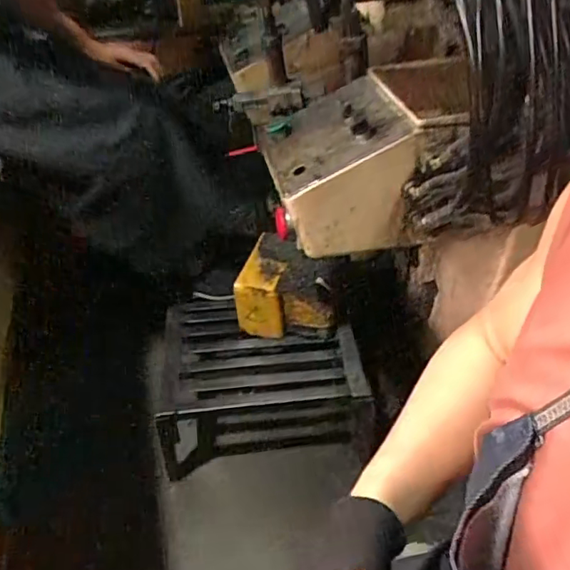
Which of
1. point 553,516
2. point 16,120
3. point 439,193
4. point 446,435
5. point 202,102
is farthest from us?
point 202,102

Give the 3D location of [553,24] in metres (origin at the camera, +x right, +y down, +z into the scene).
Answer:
(0.263, -0.255, 0.547)

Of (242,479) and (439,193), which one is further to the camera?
(242,479)

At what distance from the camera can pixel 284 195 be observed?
2.791ft

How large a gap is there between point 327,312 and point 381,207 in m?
0.477

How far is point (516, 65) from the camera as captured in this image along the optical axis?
563 millimetres

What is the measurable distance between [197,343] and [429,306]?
1.865ft

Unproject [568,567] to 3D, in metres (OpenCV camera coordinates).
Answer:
(0.129, 0.128, 0.252)

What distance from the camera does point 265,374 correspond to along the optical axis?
1.276m

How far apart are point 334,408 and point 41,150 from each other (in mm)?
920

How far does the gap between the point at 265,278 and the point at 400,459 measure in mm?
919

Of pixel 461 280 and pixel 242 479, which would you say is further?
pixel 242 479

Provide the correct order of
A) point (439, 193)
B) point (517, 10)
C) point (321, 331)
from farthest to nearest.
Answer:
1. point (321, 331)
2. point (439, 193)
3. point (517, 10)

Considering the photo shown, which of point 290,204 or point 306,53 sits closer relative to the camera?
point 290,204

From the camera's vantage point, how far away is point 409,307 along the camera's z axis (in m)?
1.364

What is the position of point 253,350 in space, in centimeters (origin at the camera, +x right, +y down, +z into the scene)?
(-7.4, 15.5, 131.6)

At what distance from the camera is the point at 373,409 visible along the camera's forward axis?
1.479 meters

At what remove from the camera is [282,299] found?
128.9 cm

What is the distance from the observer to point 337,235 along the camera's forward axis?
0.904 metres

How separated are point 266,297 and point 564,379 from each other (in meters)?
1.030

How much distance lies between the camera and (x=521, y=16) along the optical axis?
1.735 ft

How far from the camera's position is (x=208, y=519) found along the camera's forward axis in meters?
1.358

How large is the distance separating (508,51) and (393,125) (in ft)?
1.018
